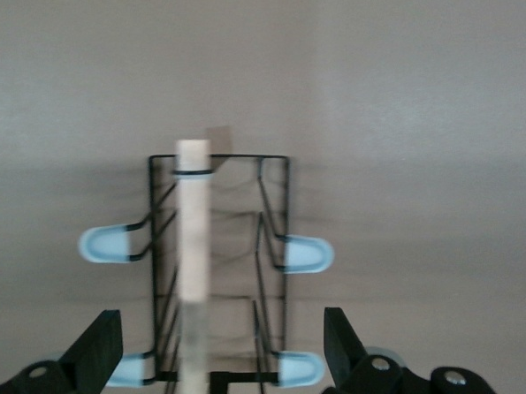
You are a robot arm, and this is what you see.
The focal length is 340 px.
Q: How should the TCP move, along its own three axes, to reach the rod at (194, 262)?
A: left by 1.5 cm / up by 2.3 cm / forward by 0.9 cm
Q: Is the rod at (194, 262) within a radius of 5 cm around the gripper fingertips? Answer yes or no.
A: yes
